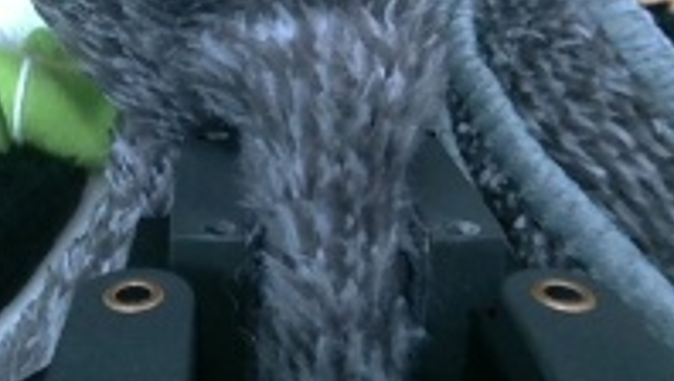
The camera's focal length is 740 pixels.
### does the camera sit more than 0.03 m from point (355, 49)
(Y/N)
Y

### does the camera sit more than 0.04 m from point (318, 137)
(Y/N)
Y

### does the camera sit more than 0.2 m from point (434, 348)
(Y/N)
N

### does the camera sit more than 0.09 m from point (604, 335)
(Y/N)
N

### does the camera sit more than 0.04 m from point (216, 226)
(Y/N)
Y

